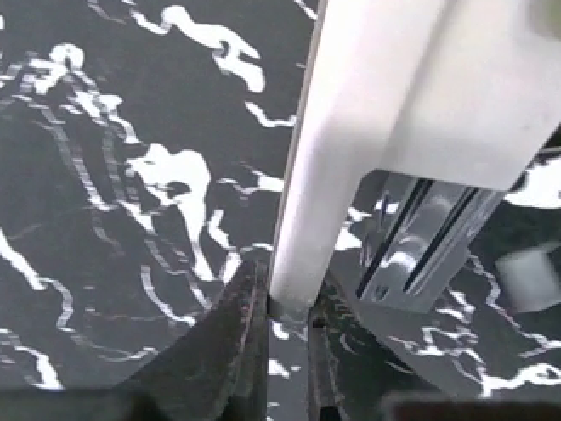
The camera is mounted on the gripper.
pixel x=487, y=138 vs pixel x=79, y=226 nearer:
pixel x=487, y=138
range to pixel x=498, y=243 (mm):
191
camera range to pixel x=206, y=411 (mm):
73
